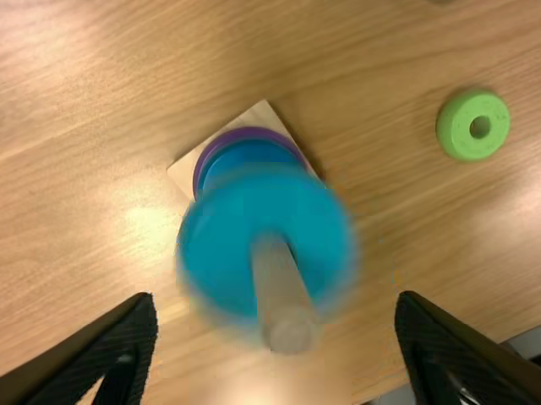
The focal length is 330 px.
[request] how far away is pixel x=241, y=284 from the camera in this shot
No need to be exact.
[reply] 13 cm
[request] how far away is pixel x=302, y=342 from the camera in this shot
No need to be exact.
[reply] 8 cm
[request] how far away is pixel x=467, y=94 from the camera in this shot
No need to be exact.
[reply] 24 cm
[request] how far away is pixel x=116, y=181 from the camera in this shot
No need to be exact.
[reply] 24 cm
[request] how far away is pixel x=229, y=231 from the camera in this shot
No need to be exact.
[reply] 12 cm
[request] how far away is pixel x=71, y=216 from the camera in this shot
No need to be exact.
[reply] 24 cm
